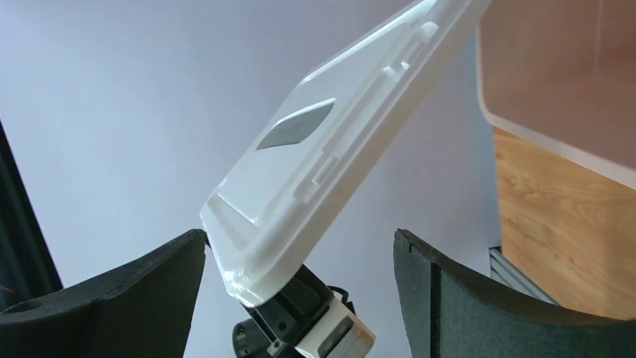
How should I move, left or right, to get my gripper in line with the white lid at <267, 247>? left
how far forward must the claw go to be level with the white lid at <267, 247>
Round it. It's 0.01 m.
